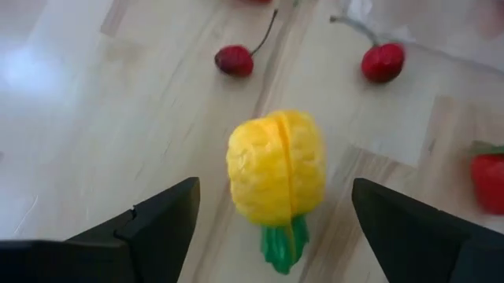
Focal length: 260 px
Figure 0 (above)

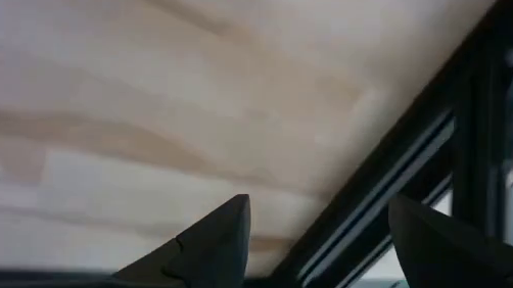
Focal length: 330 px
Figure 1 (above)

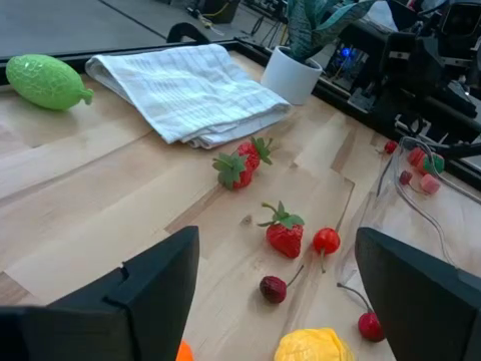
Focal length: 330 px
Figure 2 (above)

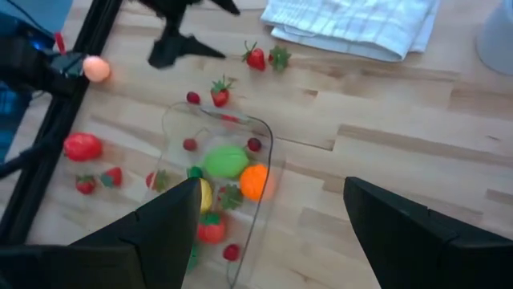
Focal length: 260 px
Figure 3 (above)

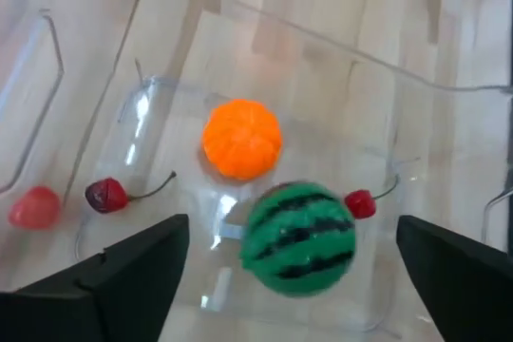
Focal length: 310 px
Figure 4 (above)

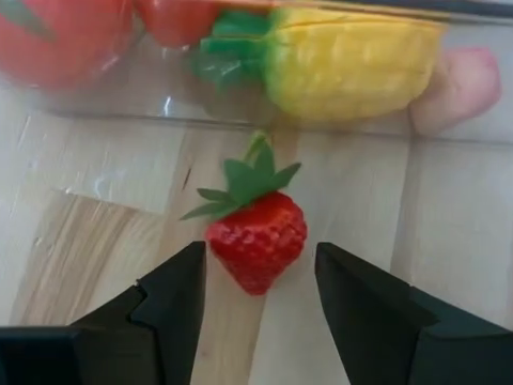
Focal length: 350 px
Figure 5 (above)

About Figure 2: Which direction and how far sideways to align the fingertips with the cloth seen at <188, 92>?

Roughly 0.094 m to the left for the cloth seen at <188, 92>.

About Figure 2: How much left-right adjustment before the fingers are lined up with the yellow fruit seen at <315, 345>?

0.033 m to the right, roughly.

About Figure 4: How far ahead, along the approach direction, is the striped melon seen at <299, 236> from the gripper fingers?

Roughly 0.046 m ahead of the tips.

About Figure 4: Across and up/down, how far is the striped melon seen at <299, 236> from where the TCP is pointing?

Slide 0.007 m to the right and 0.030 m down.

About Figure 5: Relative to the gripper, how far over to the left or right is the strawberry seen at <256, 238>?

About 0.003 m to the left, I think.

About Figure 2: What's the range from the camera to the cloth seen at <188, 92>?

Somewhere near 0.445 m.

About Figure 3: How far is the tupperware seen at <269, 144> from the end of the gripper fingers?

Estimated at 0.305 m.

